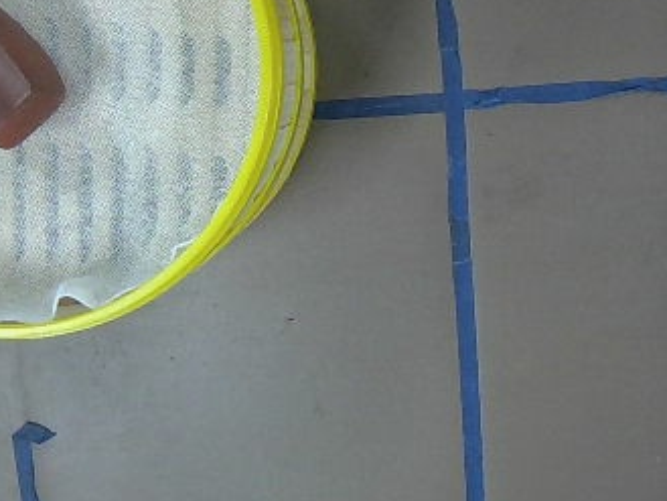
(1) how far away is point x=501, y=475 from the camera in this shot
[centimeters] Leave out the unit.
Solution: 51
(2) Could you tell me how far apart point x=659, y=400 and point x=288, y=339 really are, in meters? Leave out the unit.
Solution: 0.20
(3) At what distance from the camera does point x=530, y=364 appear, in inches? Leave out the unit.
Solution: 19
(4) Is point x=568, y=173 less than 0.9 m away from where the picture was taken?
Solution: Yes.
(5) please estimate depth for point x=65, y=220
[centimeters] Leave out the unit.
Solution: 41
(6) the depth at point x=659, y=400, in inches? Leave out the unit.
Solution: 19
